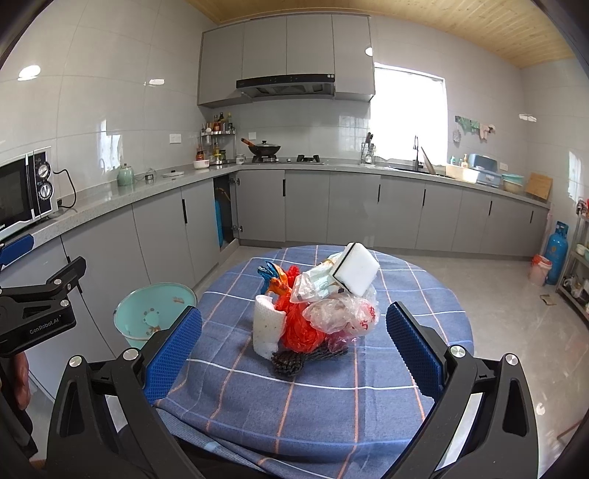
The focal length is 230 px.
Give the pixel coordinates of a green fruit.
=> I don't see any green fruit in this image.
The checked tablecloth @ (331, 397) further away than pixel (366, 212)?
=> No
